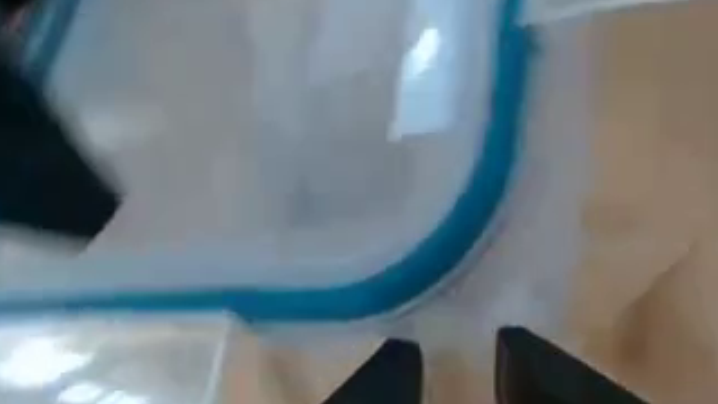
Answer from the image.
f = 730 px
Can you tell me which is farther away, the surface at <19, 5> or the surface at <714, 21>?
surface at <19, 5>
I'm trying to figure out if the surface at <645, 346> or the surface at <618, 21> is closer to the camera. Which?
surface at <645, 346>
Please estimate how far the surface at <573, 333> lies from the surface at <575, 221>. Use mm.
29
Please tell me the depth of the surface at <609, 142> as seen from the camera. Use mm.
182
